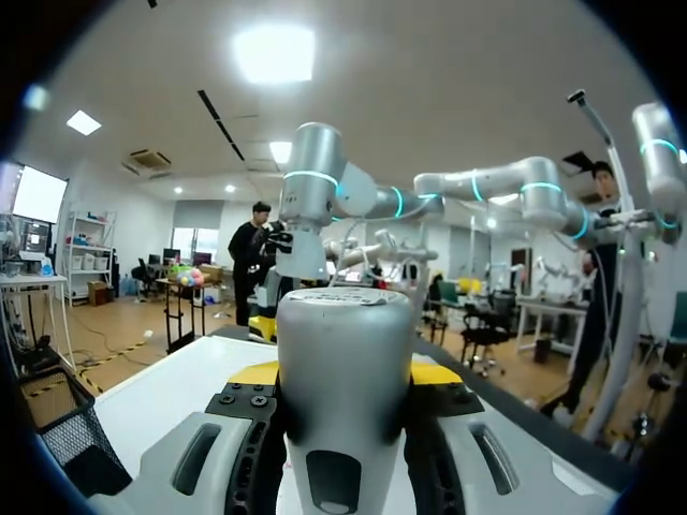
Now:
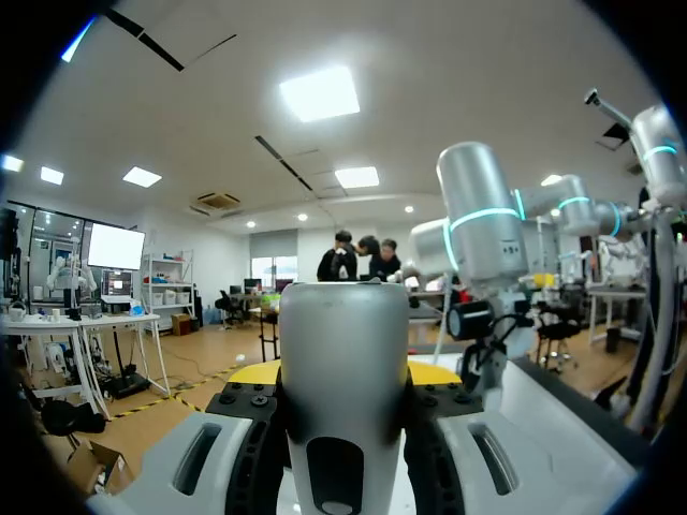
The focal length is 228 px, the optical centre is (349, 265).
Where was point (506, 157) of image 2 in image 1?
[453, 158]
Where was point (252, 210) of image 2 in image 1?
[182, 175]
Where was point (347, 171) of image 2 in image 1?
[283, 144]
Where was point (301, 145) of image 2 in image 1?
[241, 108]
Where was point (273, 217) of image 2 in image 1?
[201, 185]
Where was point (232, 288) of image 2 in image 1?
[151, 257]
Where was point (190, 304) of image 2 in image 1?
[107, 271]
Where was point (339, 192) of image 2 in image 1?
[271, 166]
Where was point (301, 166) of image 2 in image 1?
[237, 132]
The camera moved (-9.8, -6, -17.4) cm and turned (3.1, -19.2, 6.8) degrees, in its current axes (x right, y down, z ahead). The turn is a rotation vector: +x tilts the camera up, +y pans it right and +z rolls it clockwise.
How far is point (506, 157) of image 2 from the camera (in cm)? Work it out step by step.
Match in image 1: (453, 158)
Lens distortion: too large to triangulate
Estimated depth ≈ 234.8 cm
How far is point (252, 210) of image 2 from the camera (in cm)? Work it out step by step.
Match in image 1: (182, 175)
Lens distortion: too large to triangulate
Estimated depth ≈ 442.0 cm
